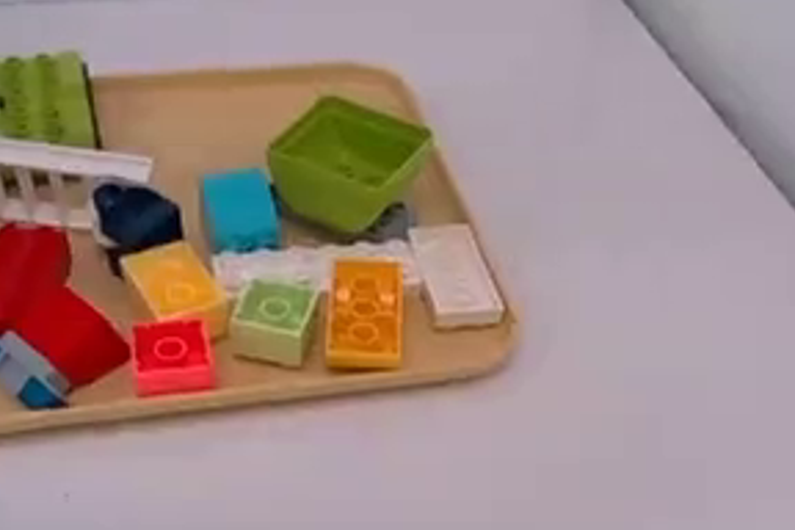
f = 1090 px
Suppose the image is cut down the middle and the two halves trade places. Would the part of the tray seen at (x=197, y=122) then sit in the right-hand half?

Yes

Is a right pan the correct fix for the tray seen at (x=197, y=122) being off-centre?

No

